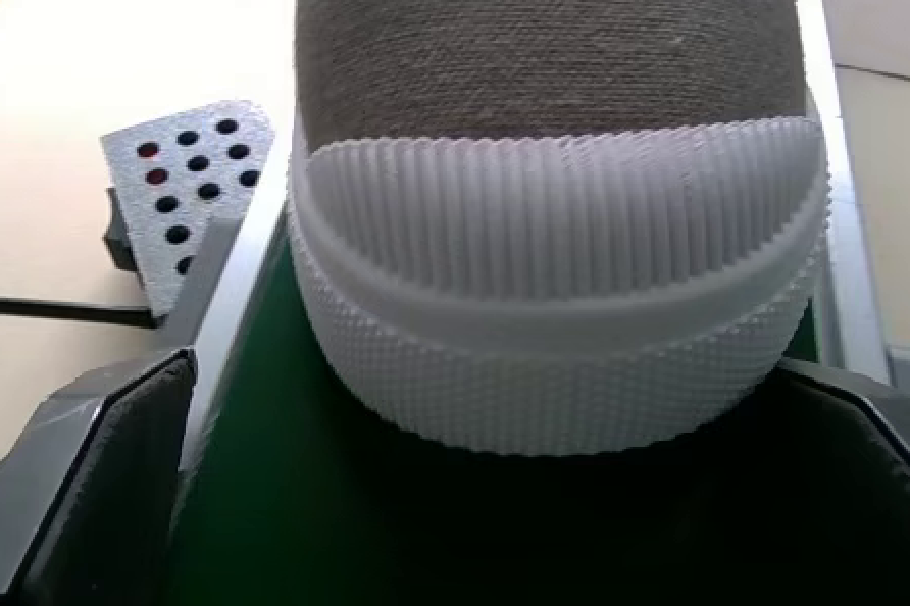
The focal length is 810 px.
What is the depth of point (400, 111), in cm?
7.5
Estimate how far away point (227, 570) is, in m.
0.092
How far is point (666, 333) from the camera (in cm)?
7.3
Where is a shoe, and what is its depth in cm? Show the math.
Pixel: (558, 192)
Opposite edges: (309, 149), (821, 149)
Size in the image = 821 - 309 = 512 px
Actual size ≈ 4.8 cm
Distance = focal length × actual size / size in the image = 810 × 4.8 / 512 = 7.6 cm
